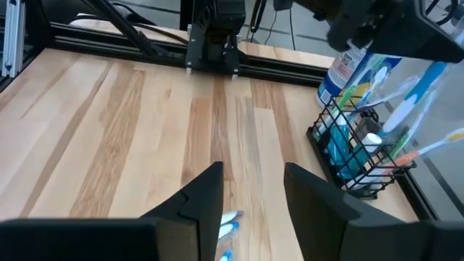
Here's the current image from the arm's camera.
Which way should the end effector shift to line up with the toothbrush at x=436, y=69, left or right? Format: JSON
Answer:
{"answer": "right"}
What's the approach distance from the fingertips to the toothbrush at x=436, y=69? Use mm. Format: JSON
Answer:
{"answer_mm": 165}
